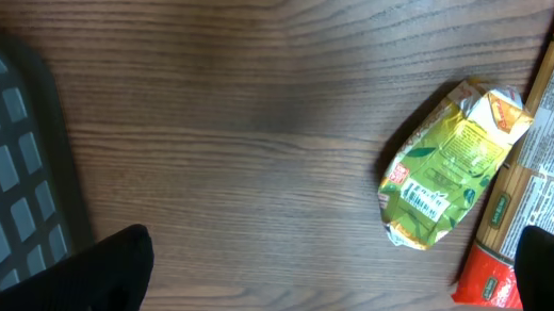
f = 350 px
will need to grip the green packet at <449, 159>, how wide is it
Close to 64 mm.

